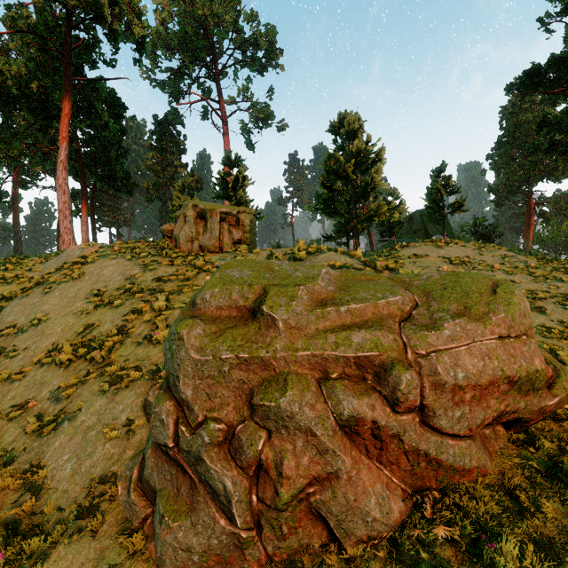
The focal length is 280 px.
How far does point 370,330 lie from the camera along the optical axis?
342 centimetres

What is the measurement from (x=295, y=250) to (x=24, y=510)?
31.0ft

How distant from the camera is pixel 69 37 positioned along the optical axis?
67.8ft

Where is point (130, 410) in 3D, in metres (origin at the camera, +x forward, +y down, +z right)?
(5.86, 2.61, -3.16)

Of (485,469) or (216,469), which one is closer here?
(216,469)

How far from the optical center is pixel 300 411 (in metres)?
3.05

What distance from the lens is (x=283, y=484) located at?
2.97 metres

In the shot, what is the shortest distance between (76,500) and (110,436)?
989mm

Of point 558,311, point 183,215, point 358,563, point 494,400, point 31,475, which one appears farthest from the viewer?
point 183,215

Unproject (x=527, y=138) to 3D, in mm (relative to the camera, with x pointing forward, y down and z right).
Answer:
(55000, -28273, 47180)

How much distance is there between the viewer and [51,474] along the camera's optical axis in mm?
5188

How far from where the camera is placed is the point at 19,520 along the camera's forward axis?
4684mm

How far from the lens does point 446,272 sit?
4.63 metres

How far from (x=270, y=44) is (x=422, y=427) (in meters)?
57.5

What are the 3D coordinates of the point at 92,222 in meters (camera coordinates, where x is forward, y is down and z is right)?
(33.50, -7.28, -22.56)

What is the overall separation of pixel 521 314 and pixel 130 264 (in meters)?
11.9

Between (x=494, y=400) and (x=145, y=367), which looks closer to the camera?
(x=494, y=400)

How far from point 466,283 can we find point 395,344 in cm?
180

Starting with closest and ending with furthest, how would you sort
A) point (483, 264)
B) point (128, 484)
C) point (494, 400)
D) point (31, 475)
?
point (494, 400) < point (128, 484) < point (31, 475) < point (483, 264)

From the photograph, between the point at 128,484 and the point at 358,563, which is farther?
the point at 128,484

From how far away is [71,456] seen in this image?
532 centimetres

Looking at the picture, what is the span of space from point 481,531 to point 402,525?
2.49ft

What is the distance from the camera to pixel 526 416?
3.69 m
